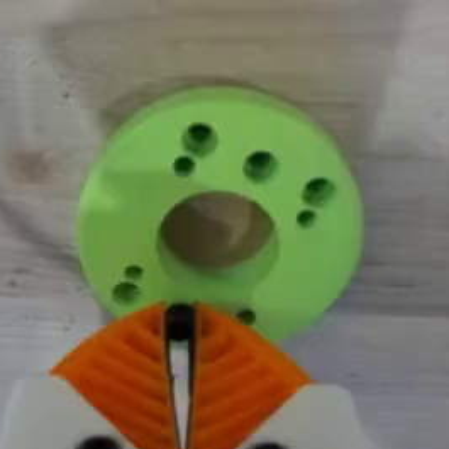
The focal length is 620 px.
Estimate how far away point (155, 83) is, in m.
0.19
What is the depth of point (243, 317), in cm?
22.1
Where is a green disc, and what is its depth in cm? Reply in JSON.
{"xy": [219, 141], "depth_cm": 17.6}
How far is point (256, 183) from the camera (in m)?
0.18
